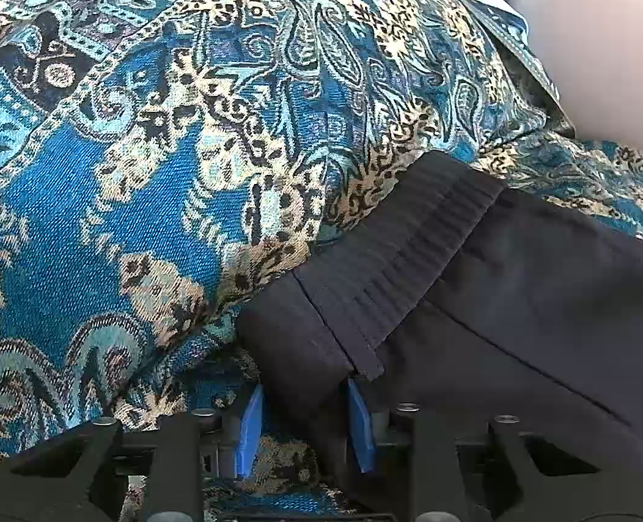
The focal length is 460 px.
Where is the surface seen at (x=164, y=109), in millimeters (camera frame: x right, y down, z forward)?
(-66, -65, 177)

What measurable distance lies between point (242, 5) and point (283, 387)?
0.659ft

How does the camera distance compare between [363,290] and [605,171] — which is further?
[605,171]

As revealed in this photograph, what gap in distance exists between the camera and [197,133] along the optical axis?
0.606 feet

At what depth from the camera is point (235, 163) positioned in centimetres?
19.6

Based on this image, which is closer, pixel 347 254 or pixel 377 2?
pixel 347 254

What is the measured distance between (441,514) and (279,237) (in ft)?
0.536

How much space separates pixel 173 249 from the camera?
171mm

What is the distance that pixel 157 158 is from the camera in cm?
17.1

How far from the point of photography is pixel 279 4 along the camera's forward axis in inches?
9.32

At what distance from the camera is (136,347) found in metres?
0.154

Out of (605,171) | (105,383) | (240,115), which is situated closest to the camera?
(105,383)

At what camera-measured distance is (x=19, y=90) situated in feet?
0.465

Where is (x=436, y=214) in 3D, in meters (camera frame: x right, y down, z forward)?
(0.053, -0.021, 0.205)

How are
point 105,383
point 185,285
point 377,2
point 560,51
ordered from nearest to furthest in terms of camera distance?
point 105,383 < point 185,285 < point 377,2 < point 560,51

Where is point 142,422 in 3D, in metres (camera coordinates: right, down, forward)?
(-0.067, 0.060, 0.155)

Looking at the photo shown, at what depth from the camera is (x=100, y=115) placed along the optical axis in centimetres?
15.9

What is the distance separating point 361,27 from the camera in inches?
10.85

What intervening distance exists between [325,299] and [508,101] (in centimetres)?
36.2

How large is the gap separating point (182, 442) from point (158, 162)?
12.3 centimetres

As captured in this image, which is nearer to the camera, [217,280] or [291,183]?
[217,280]
